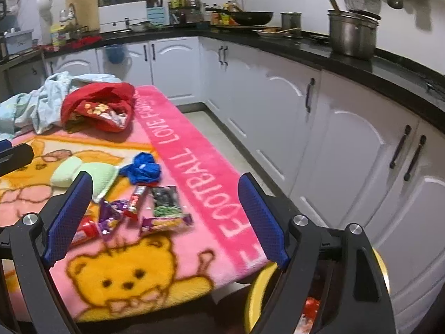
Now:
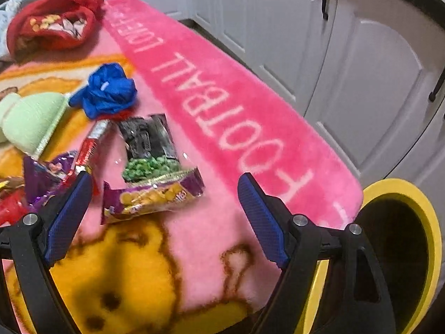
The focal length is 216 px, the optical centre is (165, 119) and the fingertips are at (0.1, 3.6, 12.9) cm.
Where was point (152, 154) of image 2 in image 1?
[168, 205]
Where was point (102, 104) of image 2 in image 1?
[141, 177]
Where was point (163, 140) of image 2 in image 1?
[174, 199]
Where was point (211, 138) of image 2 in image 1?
[200, 201]
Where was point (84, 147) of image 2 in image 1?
[131, 198]
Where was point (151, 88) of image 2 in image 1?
[169, 170]
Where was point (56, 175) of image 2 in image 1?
[116, 210]
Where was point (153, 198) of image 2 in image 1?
[168, 223]
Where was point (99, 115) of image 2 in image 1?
[138, 182]
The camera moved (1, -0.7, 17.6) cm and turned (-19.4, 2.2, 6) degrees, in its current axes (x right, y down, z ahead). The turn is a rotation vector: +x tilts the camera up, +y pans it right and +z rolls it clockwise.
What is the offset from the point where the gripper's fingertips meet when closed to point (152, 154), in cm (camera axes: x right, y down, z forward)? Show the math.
Same point in image 1: (168, 205)
Lens distortion: too large to triangulate
Depth by eye: about 16.6 cm
Right of the camera = (x - centre x) * depth / focal length = (152 - 165) * 16.6 / 216 = -1.0 cm
Down from the camera = (y - centre y) * depth / focal length = (154 - 119) * 16.6 / 216 = 2.7 cm
Offset = (right, down, depth) - fingertips = (-1.0, 2.7, 16.6) - (0.1, 3.6, 12.9) = (-1.1, -0.9, 3.7) cm
Would the fingertips close on that exact spot? no
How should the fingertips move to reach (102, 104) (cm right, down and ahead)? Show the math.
Same point in image 1: (141, 177)
Lens distortion: small
Corrected for the turn = (141, 177) rotated by (19.4, -2.2, -6) degrees = (136, 105)
Disparity in x = 136 - 102 = 34 px
Pixels from centre = 136 - 165 = -29 px
Depth = (focal length * move right - pixels from centre * move ahead) / disparity = (216 * 1 - (-29) * 17.6) / 34 = (216 - (-510.4)) / 34 = 726.4 / 34 = 21.4 cm
Right of the camera: about -6.4 cm
Down from the camera: about -1.5 cm
Offset = (right, down, depth) - fingertips = (-6.4, -1.5, 21.4) - (0.1, 3.6, 12.9) = (-6.5, -5.1, 8.5) cm
Would the fingertips close on that exact spot? no
